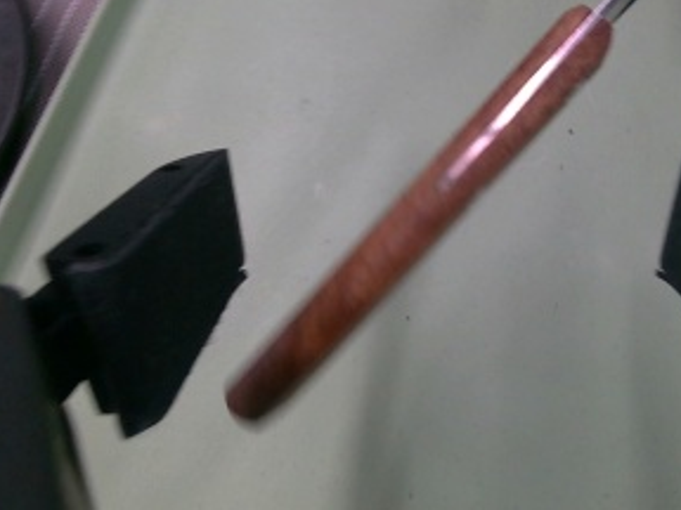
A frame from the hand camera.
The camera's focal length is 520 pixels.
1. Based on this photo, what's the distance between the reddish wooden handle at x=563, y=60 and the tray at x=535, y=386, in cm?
11.2
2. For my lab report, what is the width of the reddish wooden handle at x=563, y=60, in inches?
0.4
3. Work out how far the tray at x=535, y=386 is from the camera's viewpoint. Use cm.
17.1
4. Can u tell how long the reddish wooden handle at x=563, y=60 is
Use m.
0.102
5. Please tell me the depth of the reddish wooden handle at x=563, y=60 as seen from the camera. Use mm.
101
